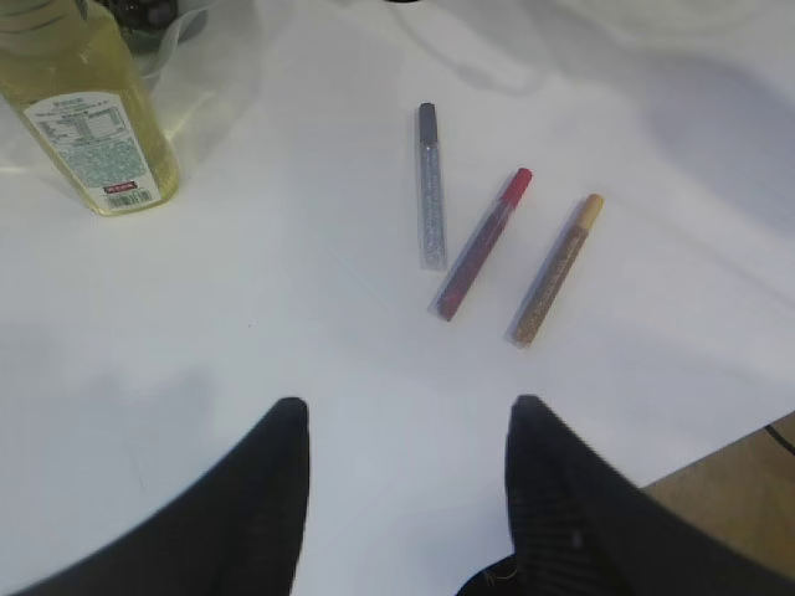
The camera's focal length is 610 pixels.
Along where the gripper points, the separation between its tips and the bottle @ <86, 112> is 22 centimeters.
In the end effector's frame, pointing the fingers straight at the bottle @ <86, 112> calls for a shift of 16 centimeters left and 4 centimeters up.
